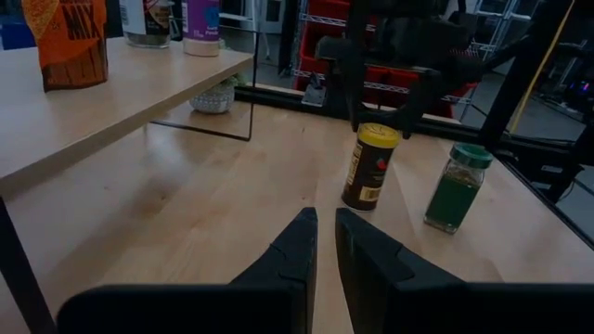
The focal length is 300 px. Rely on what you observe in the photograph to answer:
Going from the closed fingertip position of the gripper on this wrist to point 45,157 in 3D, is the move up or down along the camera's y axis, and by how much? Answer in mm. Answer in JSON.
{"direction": "up", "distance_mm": 25}

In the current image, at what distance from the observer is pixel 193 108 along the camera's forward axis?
61.2cm

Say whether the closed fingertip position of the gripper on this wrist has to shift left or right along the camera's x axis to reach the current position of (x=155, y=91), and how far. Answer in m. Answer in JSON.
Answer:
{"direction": "left", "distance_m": 0.132}

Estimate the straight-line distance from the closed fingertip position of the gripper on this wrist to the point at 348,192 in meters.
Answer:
0.290

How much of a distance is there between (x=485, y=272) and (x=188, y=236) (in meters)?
0.324

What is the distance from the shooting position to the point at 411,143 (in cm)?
63.0

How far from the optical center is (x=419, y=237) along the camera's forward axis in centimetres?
36.4

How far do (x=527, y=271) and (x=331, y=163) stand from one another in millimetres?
289

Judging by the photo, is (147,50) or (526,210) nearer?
(147,50)

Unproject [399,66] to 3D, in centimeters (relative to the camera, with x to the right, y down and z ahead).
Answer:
(11.2, -11.6, 33.4)

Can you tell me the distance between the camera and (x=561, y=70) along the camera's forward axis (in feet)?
14.806

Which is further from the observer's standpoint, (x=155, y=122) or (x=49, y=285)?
(x=155, y=122)

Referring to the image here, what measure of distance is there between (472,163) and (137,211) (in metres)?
0.378

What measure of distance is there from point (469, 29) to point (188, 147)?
1.306 feet

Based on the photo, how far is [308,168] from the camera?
473 millimetres

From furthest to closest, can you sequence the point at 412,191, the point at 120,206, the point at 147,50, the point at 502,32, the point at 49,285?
the point at 502,32 → the point at 412,191 → the point at 147,50 → the point at 120,206 → the point at 49,285

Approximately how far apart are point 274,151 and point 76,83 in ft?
1.003

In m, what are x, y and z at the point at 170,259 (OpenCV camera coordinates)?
(-0.121, 0.084, 0.280)

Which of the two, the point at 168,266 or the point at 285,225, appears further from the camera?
the point at 285,225

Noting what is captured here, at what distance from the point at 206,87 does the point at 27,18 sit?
0.143m

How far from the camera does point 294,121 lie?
644mm

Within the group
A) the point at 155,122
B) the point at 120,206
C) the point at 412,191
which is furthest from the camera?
the point at 155,122

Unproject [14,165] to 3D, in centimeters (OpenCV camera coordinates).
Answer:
(-12.9, -0.2, 13.5)

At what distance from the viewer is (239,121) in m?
0.597

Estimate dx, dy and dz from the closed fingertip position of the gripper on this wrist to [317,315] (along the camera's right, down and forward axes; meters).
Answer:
(0.006, 0.104, 0.143)

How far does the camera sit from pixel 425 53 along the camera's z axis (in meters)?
0.301

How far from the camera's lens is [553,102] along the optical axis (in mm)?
4103
